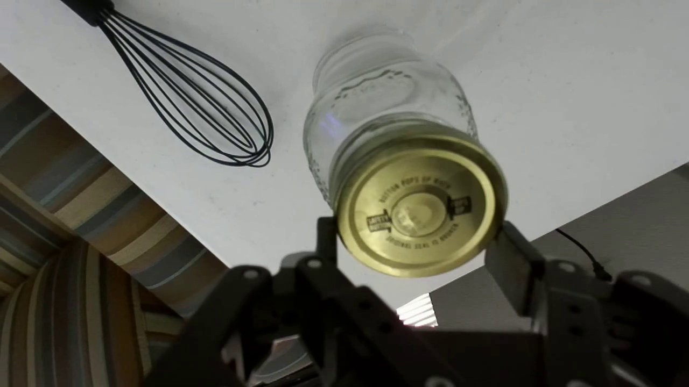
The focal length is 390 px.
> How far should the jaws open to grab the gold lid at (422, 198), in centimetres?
The gold lid at (422, 198) is approximately 6.4 cm in width.
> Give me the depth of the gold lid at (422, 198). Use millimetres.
Seen from the camera, the gold lid at (422, 198) lies at a depth of 150 mm.
